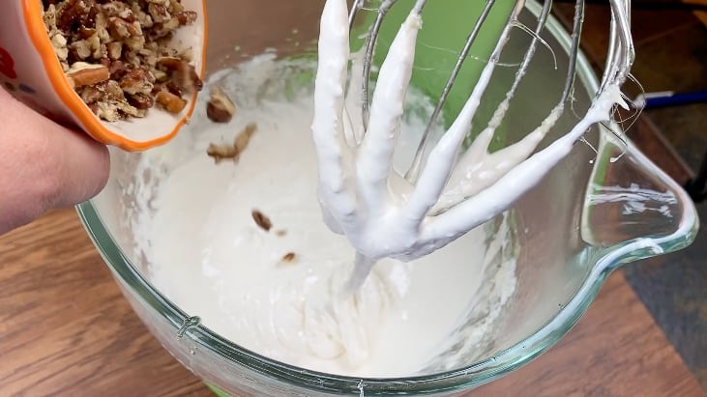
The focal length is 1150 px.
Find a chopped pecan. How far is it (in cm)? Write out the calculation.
Position in the image: (233, 147)
Edges: (213, 157), (256, 129)
Span in pixels = √((256 − 213)² + (157 − 129)²) = 51 px
Actual span ≈ 1.9 cm
Distance = focal length × actual span / span in pixels = 1150 × 1.9 / 51 = 42.8 cm
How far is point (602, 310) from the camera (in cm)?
40.5
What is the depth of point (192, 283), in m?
0.389
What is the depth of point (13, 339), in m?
0.375
